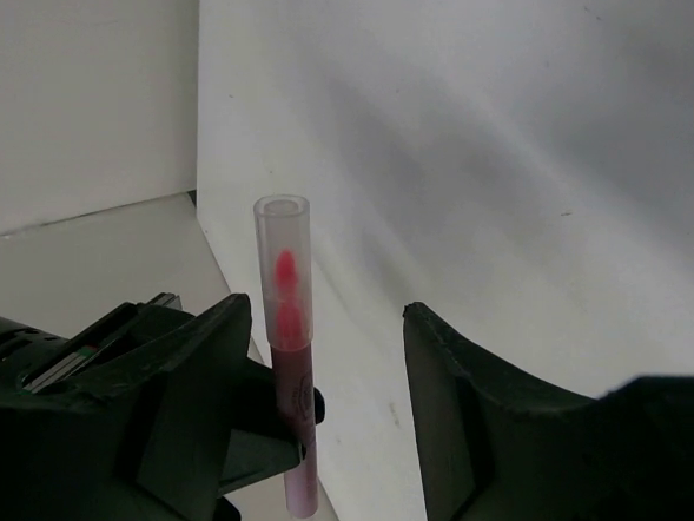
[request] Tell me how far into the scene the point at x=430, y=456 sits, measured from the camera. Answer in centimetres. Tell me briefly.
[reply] The distance from the camera to the point at x=430, y=456 is 10.8 centimeters.
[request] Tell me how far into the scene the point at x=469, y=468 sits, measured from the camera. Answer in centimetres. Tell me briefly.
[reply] The distance from the camera to the point at x=469, y=468 is 7.4 centimeters.
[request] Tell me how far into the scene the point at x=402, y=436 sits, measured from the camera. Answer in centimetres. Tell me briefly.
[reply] The distance from the camera to the point at x=402, y=436 is 43.9 centimeters.
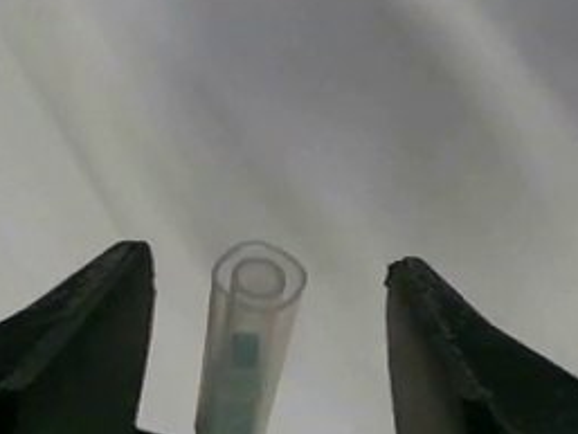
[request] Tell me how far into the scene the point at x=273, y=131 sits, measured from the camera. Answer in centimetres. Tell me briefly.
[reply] The distance from the camera to the point at x=273, y=131 is 31.3 centimeters.
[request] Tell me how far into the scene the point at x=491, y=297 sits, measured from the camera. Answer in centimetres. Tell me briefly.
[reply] The distance from the camera to the point at x=491, y=297 is 25.7 centimeters.
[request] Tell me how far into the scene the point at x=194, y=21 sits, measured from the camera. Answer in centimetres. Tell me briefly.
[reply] The distance from the camera to the point at x=194, y=21 is 33.0 centimeters.
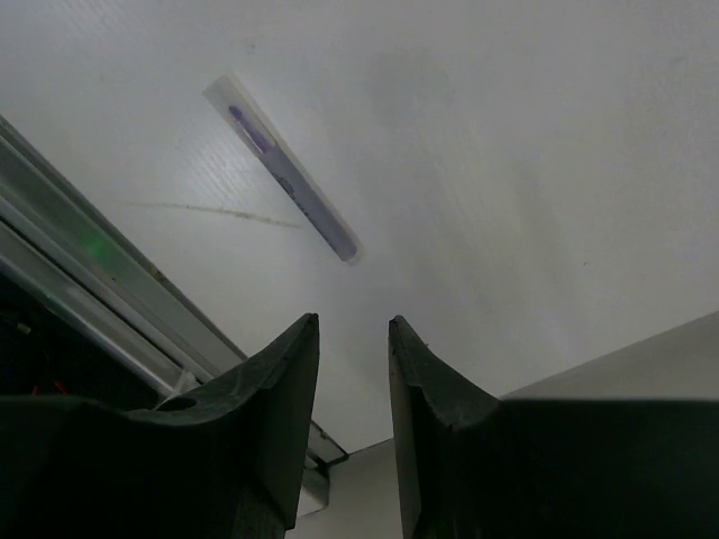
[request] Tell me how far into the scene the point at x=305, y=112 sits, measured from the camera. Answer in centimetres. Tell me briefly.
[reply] The distance from the camera to the point at x=305, y=112 is 21.4 centimeters.
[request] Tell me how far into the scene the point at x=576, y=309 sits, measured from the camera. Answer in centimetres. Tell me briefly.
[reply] The distance from the camera to the point at x=576, y=309 is 30.3 centimeters.
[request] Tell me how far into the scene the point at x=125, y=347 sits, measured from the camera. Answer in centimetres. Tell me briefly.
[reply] The distance from the camera to the point at x=125, y=347 is 29.2 centimeters.
